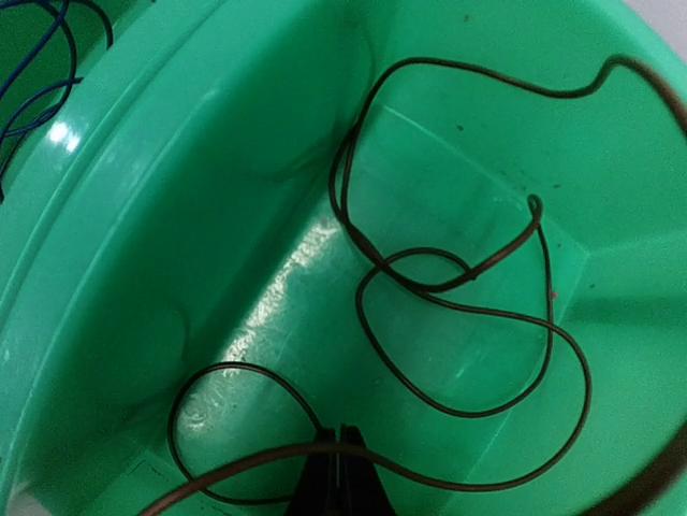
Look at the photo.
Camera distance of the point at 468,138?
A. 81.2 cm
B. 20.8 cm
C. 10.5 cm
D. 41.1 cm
C
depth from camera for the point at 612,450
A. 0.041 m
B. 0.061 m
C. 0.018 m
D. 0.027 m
B
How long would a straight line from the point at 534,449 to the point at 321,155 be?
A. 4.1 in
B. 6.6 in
A
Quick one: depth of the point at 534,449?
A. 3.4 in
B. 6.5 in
A
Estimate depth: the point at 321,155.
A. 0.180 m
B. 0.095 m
B
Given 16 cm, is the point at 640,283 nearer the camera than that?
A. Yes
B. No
A
